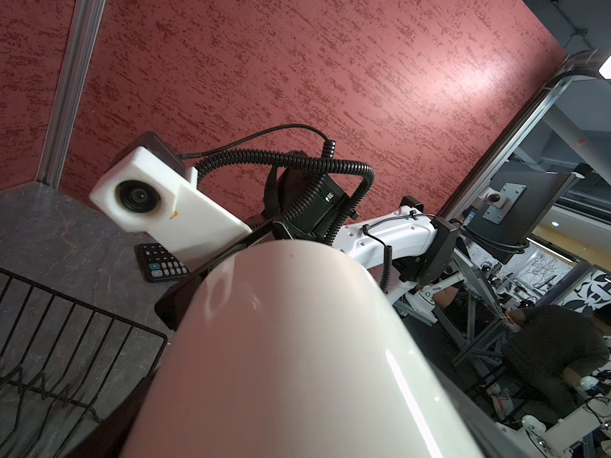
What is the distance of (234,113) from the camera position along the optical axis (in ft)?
2.126

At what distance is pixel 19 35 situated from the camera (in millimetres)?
427

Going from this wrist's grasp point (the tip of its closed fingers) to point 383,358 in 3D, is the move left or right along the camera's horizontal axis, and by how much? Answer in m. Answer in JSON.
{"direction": "right", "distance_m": 0.024}

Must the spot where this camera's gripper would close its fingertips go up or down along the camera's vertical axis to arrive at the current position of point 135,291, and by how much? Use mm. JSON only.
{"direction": "down", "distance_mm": 73}

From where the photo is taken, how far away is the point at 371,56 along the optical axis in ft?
2.087

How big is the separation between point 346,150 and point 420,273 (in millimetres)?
410

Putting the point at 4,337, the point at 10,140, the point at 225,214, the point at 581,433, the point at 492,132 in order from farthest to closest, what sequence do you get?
the point at 581,433 → the point at 492,132 → the point at 10,140 → the point at 4,337 → the point at 225,214

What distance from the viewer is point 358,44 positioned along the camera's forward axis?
0.622 meters

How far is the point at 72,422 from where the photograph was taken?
1.049 ft

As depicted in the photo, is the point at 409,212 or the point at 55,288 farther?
the point at 55,288

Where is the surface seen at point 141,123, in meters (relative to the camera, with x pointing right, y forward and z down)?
(-0.418, 0.631, -0.250)

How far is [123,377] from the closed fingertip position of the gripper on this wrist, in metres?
0.444

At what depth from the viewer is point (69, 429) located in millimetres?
313

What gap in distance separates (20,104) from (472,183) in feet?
3.608

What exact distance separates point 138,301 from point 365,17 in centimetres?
77.3

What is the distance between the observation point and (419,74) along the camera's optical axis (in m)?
0.664

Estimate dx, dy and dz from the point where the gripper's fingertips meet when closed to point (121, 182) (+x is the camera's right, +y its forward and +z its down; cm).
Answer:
(-8.6, 3.0, -7.2)

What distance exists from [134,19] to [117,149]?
0.284m

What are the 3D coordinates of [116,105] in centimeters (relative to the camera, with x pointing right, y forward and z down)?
(-46.9, 60.9, -28.4)

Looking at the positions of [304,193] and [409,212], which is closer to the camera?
[304,193]

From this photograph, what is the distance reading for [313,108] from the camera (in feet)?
2.184

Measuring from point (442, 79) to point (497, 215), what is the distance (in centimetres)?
38.8

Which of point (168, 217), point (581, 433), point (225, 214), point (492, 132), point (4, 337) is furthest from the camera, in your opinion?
point (581, 433)

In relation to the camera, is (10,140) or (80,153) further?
(80,153)

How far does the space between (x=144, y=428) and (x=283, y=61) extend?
0.699 metres

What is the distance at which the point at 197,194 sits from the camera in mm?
151

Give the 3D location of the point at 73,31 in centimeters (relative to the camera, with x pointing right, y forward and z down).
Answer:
(-49.6, 52.0, -39.4)
